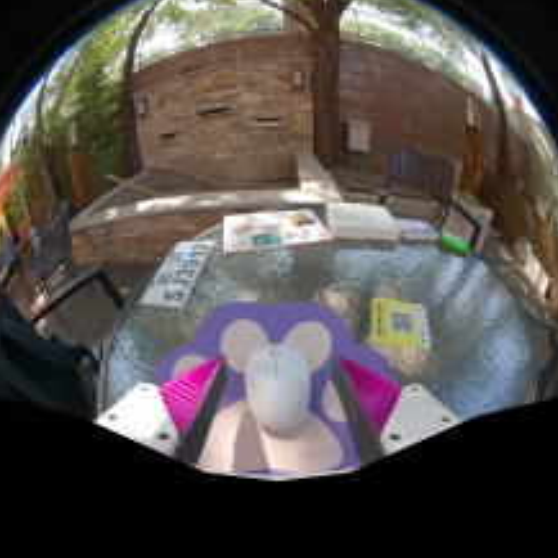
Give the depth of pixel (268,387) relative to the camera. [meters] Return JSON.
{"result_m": 0.176}

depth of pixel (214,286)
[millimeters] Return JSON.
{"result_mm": 337}

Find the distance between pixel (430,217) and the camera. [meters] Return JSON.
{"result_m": 2.127}

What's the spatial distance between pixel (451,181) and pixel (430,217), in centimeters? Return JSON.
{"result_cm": 134.4}

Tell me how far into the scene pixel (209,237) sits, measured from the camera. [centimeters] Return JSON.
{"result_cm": 44.9}

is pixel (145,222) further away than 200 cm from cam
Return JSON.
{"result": false}

